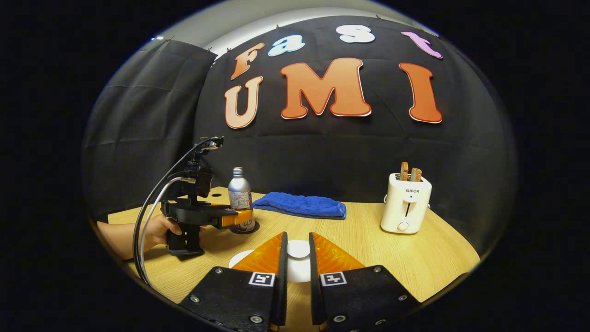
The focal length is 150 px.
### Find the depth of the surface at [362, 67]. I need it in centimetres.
39.4 centimetres.

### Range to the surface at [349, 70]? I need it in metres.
0.425 metres.

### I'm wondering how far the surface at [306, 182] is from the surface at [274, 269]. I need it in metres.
0.558 metres.

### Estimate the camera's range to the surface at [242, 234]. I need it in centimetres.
35.2 centimetres.

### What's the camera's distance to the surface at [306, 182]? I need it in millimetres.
635 millimetres.

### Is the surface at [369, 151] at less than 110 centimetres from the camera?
Yes.

